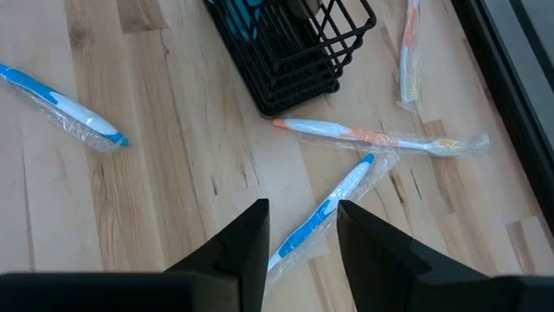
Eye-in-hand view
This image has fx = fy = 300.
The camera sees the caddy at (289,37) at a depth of 28.0 cm.
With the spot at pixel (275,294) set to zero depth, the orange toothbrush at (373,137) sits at 4.2 cm.
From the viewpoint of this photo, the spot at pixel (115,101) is 25.6 cm away.
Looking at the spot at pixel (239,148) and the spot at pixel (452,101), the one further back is the spot at pixel (452,101).
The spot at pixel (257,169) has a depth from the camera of 26.2 cm.
